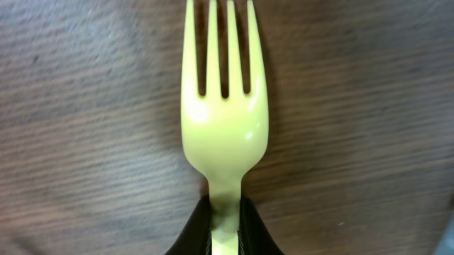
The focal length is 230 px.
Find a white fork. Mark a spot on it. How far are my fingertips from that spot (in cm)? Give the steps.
Where the fingertips would meet: pixel (225, 209), depth ≈ 9.5 cm
White fork: pixel (224, 122), depth ≈ 7.2 cm
Forward = object depth - fingertip depth = 7.2 - 9.5 = -2.3 cm
Right of the fingertips ≈ 0.0 cm
Down from the fingertips ≈ -3.5 cm
Straight-line distance = sqrt(forward^2 + right^2 + down^2) = sqrt((-2.3)^2 + 0.0^2 + (-3.5)^2) = 4.2 cm
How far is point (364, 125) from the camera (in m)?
0.082
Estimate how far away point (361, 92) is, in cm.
7.5
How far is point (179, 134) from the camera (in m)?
0.080
